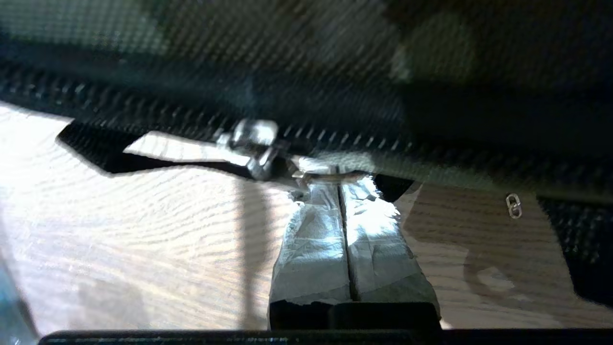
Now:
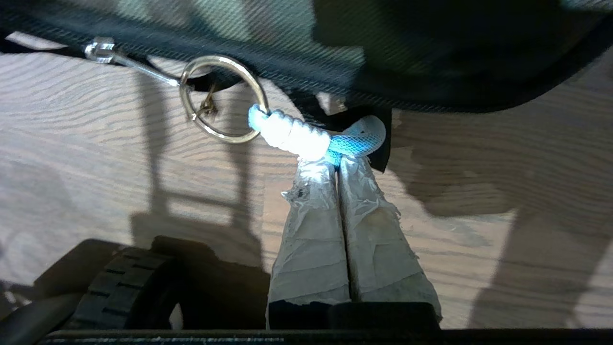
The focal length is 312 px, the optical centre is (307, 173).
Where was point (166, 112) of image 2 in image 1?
[270, 223]
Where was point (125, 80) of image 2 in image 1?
[225, 188]
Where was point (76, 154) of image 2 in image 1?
[162, 272]
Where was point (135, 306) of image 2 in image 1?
out of view
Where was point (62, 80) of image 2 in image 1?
[158, 191]
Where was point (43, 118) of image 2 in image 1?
[134, 232]
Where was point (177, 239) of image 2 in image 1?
out of view
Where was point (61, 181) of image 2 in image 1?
[142, 302]
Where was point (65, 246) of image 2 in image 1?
out of view
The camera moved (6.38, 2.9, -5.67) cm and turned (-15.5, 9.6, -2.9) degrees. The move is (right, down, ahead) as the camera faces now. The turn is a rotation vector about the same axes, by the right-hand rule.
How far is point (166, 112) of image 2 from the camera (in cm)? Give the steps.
Match in image 1: (270, 223)
Lens distortion: small
Corrected for the turn = (270, 223) rotated by (15.5, -9.6, 2.9) degrees = (215, 135)
Shift in x = 215 - 166 = 49 px
Pixels from centre = 215 - 307 = -92 px
Depth = (focal length × move right - pixels from centre × move ahead) / shift = (312 × 6.38 - (-92) × (-5.67)) / 49 = (1990.56 - 521.64) / 49 = 1468.92 / 49 = 30.0 cm
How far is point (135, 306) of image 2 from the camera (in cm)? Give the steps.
Match in image 1: out of view, so can't triangulate
Depth by eye ≈ 29.5 cm
